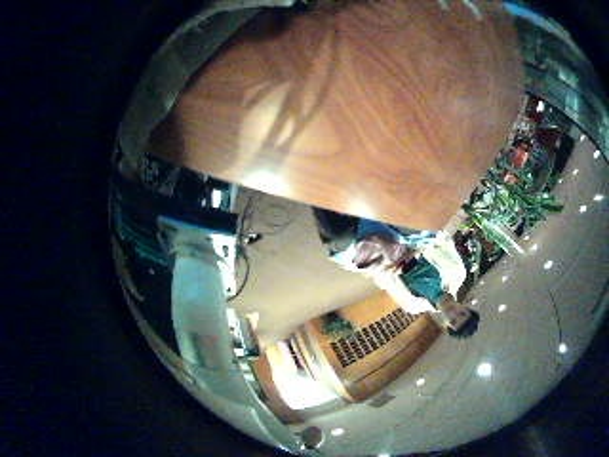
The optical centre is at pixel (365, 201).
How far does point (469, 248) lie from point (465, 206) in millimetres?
5651

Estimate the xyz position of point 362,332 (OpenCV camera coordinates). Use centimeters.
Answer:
(-8.0, 397.2, 334.7)

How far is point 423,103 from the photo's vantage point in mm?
112

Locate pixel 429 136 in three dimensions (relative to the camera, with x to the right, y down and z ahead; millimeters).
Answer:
(71, -72, 141)

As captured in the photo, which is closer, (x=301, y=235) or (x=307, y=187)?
(x=307, y=187)

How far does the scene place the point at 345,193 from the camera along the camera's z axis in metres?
0.134

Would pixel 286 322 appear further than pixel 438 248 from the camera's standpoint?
Yes

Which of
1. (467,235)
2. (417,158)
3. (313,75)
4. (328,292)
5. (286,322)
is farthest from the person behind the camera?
(467,235)

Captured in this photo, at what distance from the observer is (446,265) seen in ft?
2.276

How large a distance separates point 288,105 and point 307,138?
0.97 inches

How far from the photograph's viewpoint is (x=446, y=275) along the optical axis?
0.676 metres

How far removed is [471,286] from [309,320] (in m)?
6.664

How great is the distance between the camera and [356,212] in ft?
0.520

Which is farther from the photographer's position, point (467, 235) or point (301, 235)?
point (467, 235)

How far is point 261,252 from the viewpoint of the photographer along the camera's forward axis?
3.486 ft

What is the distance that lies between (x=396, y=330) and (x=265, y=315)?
417.6 centimetres

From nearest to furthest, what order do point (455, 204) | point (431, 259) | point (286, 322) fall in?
point (455, 204)
point (431, 259)
point (286, 322)

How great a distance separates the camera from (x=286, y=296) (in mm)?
1760

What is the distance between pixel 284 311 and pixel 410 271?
2.888 meters

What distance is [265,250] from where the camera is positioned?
1076 mm

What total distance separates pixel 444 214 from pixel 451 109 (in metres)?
0.262

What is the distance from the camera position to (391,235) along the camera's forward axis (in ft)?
1.583

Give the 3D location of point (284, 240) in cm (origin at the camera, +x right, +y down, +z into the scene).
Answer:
(-70.7, 34.8, 112.5)
